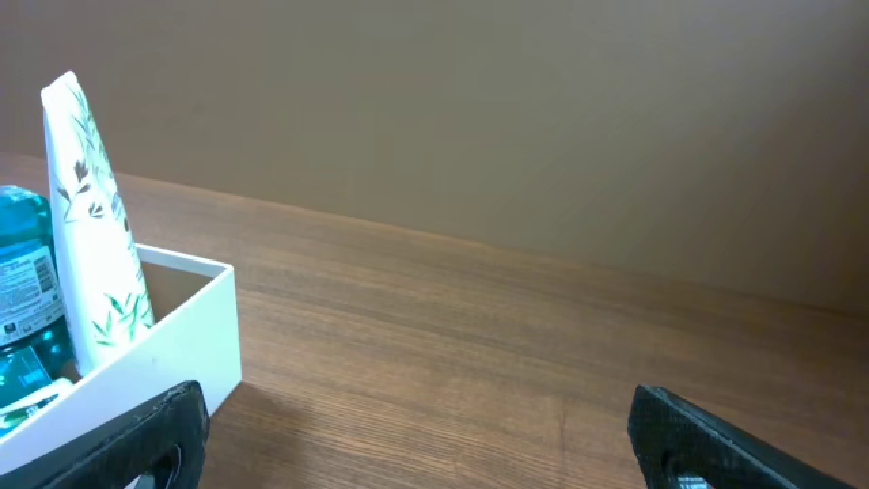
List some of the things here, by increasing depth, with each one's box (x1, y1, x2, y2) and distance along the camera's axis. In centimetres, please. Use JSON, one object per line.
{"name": "white box", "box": [0, 244, 242, 474], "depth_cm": 26.4}
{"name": "blue plastic bottle", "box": [0, 186, 73, 378], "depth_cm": 29.0}

